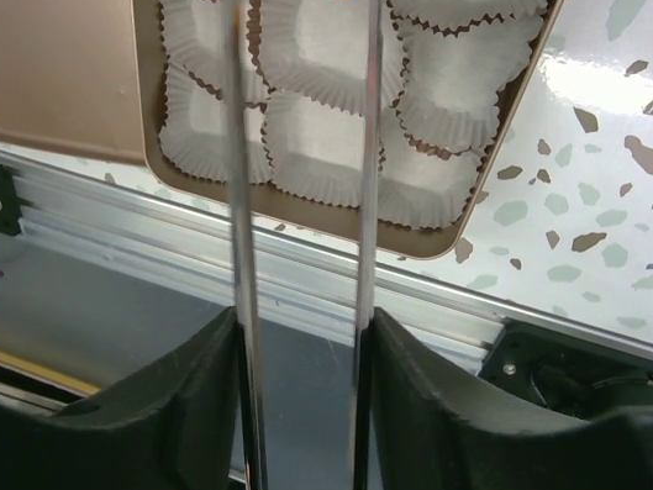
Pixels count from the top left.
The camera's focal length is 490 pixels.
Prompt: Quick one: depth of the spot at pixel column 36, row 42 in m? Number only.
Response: 0.315

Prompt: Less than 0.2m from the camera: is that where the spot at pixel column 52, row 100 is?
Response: No

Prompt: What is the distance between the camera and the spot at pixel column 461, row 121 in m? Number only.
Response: 0.250

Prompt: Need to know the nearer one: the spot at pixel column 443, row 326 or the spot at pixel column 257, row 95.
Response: spot at pixel column 257, row 95

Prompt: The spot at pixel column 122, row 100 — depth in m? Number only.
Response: 0.323

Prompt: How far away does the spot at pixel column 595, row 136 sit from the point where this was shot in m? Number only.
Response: 0.266

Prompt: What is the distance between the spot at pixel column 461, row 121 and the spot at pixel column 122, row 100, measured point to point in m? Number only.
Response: 0.220

